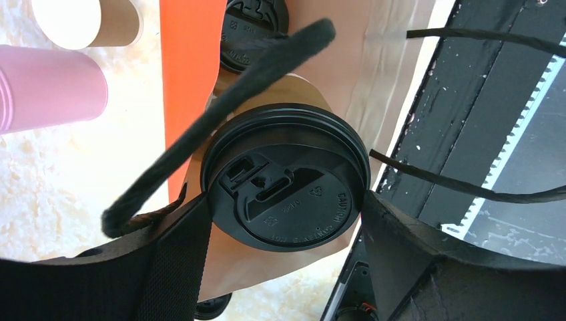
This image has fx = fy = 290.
| width of the black lid located at <286, 173> in scene (mm) | 81 |
| the black lid located at <286, 173> depth value (mm) | 131 |
